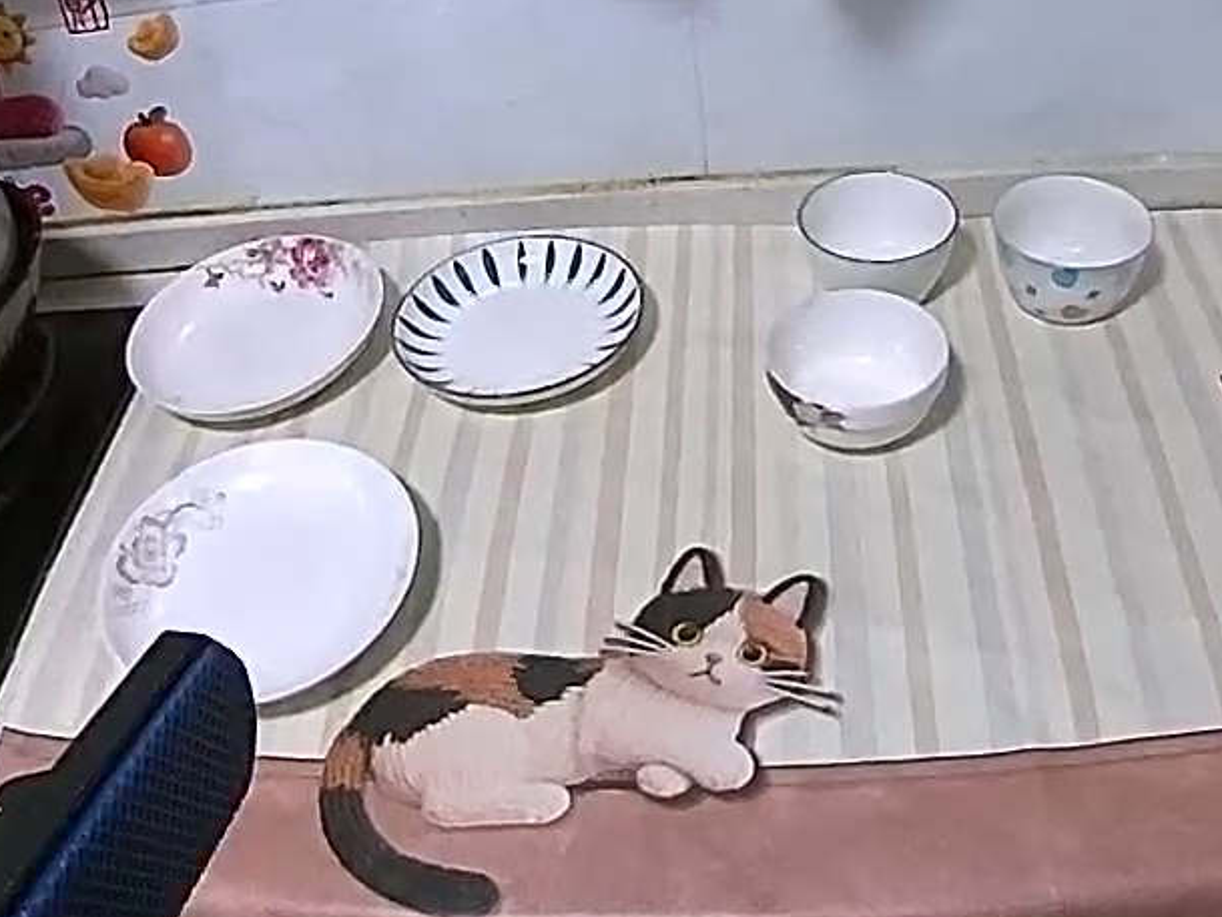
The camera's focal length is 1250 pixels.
Between the striped cloth at x=1080, y=558 and the pink cloth at x=1080, y=903, what's closest to the camera?
Answer: the pink cloth
The blue-streaked plate at x=512, y=324: how wide? In mm, please.
Answer: 175 mm
Not the pixel distance, the real one: how far is the pink cloth at x=1080, y=903 from the blue-streaked plate at x=512, y=324? In mm, please.
Answer: 546 mm
